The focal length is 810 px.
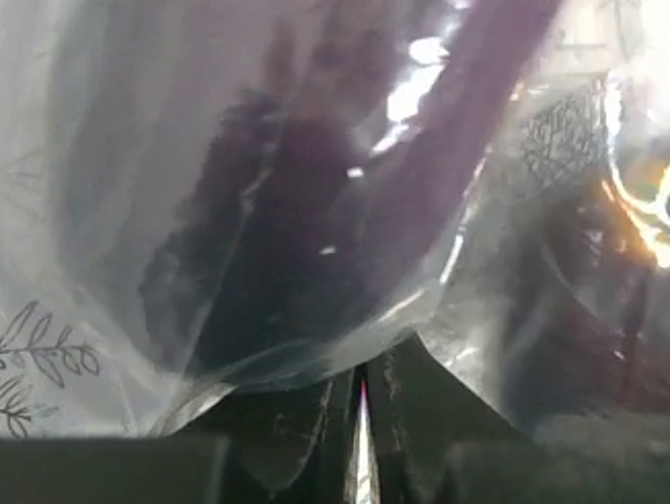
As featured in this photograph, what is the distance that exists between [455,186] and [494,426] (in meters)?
0.028

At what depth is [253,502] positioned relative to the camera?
4.3 centimetres

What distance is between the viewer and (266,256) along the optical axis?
9.1cm

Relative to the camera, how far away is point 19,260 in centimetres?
10.9

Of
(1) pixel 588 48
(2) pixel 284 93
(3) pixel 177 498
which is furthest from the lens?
(1) pixel 588 48

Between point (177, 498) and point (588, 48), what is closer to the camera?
point (177, 498)

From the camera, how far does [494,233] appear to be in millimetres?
155

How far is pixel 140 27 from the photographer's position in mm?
91

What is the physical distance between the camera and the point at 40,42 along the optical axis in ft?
0.308

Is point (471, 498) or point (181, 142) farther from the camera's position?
point (181, 142)

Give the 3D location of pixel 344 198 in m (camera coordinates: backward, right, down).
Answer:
(-0.089, 0.001, -0.006)

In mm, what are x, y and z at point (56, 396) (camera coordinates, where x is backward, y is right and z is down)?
(-126, -42, 22)

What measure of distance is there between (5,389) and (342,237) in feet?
0.198

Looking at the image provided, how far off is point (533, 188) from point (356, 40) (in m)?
0.081

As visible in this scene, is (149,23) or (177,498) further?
(149,23)

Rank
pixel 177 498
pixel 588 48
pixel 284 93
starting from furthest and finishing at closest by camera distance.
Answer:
pixel 588 48 → pixel 284 93 → pixel 177 498

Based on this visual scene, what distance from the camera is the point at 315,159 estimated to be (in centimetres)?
8.6

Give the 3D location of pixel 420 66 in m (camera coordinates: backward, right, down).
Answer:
(-0.084, 0.009, -0.020)

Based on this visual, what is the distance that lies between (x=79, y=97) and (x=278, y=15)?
0.101ft

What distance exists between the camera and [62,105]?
9.8cm

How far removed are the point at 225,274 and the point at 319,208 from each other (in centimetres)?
1.3

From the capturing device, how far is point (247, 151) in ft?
0.285

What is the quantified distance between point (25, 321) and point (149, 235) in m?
0.031
